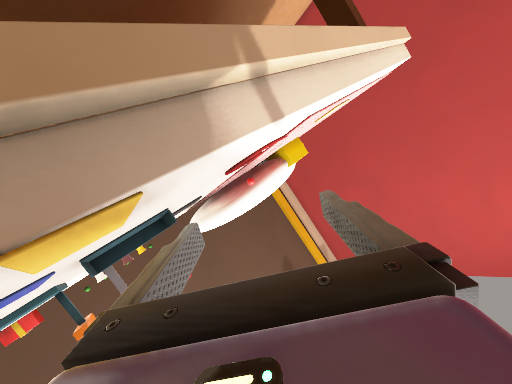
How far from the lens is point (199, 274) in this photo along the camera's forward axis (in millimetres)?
1534

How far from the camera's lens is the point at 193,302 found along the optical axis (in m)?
0.07

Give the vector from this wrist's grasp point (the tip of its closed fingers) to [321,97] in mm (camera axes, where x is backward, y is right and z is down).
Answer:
(-84, 82, -149)

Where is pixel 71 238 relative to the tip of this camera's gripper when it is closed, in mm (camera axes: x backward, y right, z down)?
(68, -109, 2)

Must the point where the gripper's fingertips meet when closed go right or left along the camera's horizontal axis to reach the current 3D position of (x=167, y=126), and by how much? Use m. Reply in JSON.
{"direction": "left", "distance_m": 0.065}

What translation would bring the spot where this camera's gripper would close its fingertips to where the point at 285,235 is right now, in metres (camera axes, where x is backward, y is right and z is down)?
(-1.903, 0.298, 0.420)

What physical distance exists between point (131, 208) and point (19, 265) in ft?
0.19

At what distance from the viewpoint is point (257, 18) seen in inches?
47.72

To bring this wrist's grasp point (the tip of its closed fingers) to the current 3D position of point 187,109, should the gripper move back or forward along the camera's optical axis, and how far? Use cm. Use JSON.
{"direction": "back", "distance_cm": 3.1}

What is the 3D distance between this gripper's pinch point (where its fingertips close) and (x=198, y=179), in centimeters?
9.7

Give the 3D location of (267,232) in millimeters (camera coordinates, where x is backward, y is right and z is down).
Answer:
(-1977, 111, 392)

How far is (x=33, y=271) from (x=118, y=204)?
0.277 ft

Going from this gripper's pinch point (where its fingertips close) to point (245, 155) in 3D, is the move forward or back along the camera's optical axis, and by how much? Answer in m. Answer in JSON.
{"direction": "forward", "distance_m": 0.130}

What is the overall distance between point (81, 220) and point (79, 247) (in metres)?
0.08

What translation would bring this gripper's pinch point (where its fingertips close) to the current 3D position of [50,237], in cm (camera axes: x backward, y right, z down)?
(9.0, -9.9, -0.4)

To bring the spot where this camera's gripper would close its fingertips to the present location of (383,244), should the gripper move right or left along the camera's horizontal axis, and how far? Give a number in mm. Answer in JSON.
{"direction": "right", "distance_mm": 52}

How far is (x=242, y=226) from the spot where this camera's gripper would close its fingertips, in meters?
1.69

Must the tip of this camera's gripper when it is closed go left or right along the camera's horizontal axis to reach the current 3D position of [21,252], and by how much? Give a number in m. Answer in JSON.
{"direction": "left", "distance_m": 0.104}

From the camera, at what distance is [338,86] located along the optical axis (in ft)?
1.00

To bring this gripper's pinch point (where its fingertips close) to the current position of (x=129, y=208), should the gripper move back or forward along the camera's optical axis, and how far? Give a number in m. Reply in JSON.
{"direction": "back", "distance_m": 0.046}
